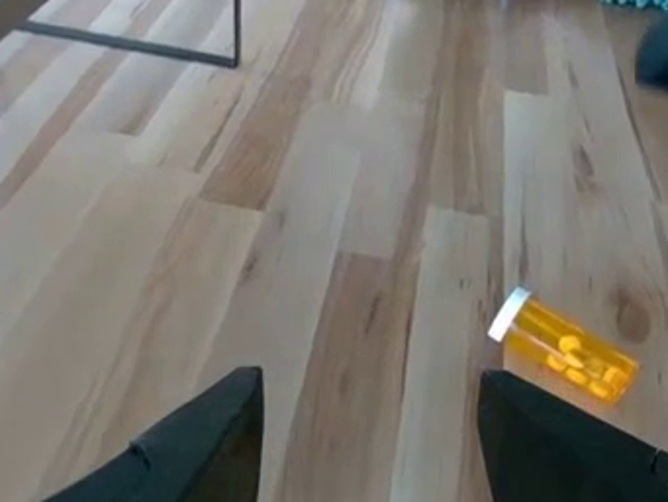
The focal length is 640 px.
Prompt: Quick one: the yellow bottle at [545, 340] wider than 10mm?
A: Yes
B: No
Response: A: Yes

Prompt: Give the horizontal direction the yellow bottle has to move in to be centred in the image.
A: right
B: left
Response: B: left

